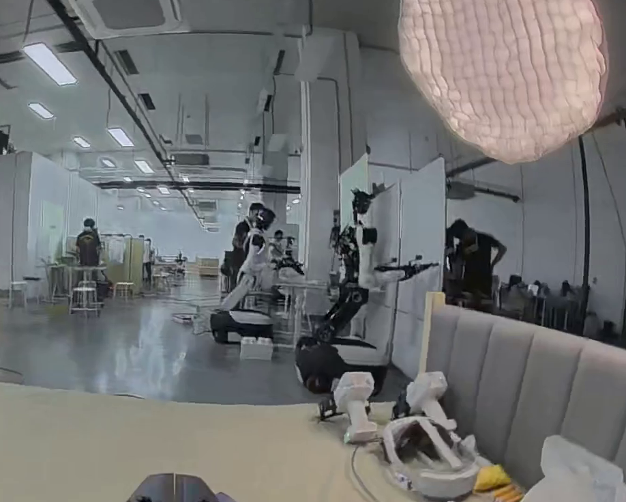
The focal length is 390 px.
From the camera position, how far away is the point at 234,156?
8.30 meters

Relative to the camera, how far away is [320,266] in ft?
20.39

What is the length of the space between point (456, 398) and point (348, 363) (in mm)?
1712

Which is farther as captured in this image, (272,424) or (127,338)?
(127,338)

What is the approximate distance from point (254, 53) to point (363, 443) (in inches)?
296.39

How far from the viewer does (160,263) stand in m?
6.88

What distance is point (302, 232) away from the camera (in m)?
6.41

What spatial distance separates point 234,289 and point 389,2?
5.23 meters

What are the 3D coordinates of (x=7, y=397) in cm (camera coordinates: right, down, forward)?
(-90.3, 43.8, 84.8)

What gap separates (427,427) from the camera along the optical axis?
2.850ft

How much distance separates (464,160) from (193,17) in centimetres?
646.9

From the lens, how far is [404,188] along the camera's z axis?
12.074 feet

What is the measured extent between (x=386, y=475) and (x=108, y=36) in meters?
4.18

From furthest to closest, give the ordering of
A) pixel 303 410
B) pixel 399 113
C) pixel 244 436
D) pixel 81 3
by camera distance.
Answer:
pixel 399 113, pixel 81 3, pixel 303 410, pixel 244 436

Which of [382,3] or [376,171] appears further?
[376,171]

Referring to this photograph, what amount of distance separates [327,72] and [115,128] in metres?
4.25

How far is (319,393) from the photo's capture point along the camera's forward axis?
2.76m

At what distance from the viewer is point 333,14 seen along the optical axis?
6.01 m

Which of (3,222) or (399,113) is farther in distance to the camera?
(399,113)

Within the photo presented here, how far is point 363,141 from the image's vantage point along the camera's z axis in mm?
6645

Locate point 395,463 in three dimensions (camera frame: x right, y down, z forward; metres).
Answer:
(0.216, 0.459, 0.796)

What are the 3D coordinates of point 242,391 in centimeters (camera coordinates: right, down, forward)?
(-47.3, 100.0, 261.5)

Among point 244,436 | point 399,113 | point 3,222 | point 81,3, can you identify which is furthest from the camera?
point 399,113
